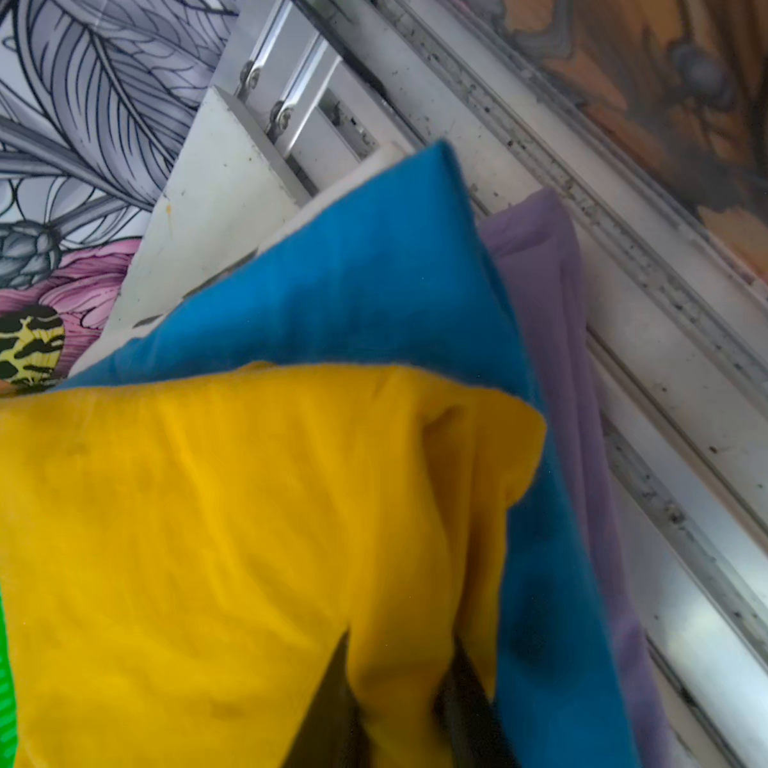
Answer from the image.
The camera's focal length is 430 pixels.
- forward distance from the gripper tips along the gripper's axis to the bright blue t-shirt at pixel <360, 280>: 2.9 cm.
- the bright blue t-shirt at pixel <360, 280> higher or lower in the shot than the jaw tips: Higher.
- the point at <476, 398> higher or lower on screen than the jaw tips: Higher.
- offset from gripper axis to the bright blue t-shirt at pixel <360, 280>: 0.6 cm to the left, 6.9 cm up.
